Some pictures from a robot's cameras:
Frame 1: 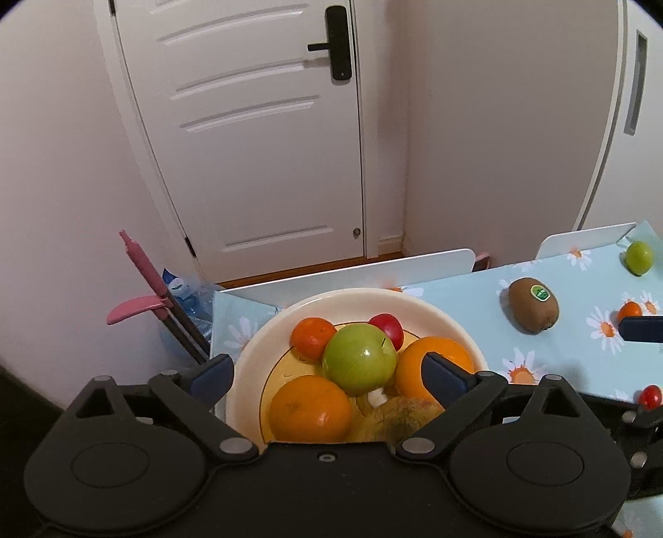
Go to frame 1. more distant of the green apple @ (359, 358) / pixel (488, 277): Pixel (488, 277).
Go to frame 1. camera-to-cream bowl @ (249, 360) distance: 24.2 cm.
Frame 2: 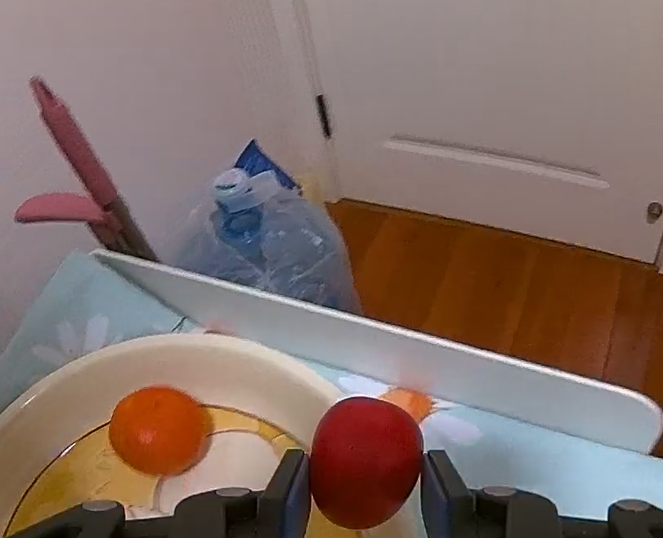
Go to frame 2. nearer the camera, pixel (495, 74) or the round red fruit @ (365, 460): The round red fruit @ (365, 460).
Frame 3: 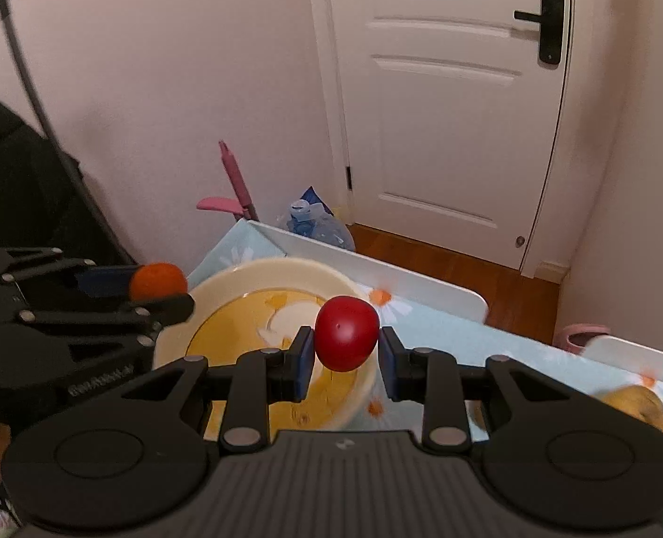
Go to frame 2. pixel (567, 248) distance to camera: 130.1 cm.
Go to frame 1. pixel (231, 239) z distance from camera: 128.7 cm.
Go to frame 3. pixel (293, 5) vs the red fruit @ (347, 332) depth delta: 75.0 cm.
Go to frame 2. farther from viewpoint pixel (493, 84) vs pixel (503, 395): Pixel (493, 84).
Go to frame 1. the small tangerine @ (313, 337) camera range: 24.8 cm.
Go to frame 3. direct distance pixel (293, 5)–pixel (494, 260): 122.5 cm.
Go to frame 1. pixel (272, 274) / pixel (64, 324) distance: 101.7 cm.
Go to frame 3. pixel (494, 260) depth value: 133.2 cm.
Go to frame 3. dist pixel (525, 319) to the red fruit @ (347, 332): 124.8 cm.
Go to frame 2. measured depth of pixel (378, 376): 25.5 cm.
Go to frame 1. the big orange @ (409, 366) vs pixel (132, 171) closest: The big orange @ (409, 366).
